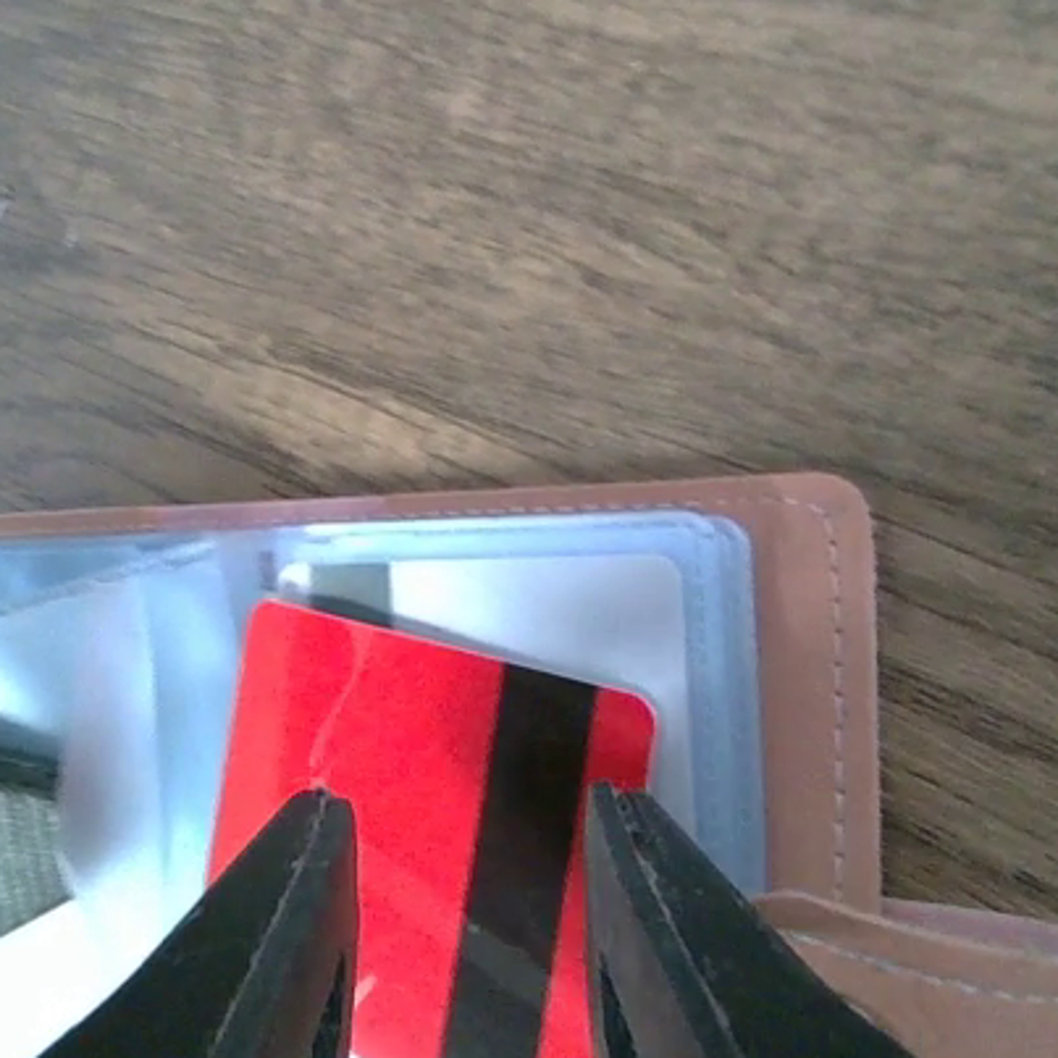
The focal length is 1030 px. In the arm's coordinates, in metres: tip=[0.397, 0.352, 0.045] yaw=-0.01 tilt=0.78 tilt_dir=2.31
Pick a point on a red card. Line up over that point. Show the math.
Red card: at (465, 757)
Going straight down, the gripper lands at: (556, 819)
Gap right in the picture ≈ -0.011 m
Gap up in the picture ≈ 0.006 m
Picture right, in the arm's axes = (cos(yaw), sin(yaw)) = (cos(-0.01), sin(-0.01)) = (1.000, -0.010)
Picture up, in the arm's axes = (-sin(yaw), cos(yaw)) = (0.010, 1.000)
Move = gap right × picture right + gap up × picture up = -0.011 × (1.000, -0.010) + 0.006 × (0.010, 1.000) = (-0.011, 0.006) m
Goal = tip + move = (0.397, 0.352) + (-0.011, 0.006) = (0.386, 0.358) m
Distance to move = √((-0.011)² + 0.006²) = 0.013 m
Lined up to begin with (within 0.02 m)? 0.013 < 0.02, so yes
